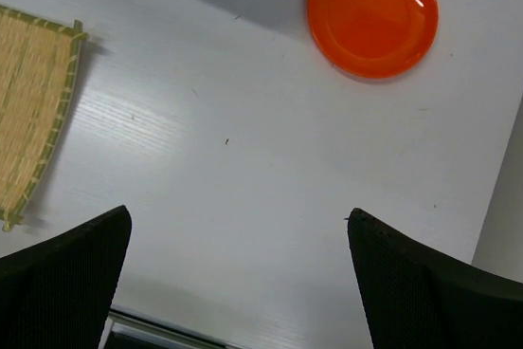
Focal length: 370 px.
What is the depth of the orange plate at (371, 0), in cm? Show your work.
Physical size ≈ 15.3 cm
Edges: (308, 12), (438, 12)
Size in pixels = 438 - 308 = 130 px
Depth = focal length * physical size / size in pixels = 370 * 15.3 / 130 = 43.5 cm
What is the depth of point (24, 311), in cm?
8.0
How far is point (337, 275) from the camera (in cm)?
41.6
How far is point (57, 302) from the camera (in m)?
0.093
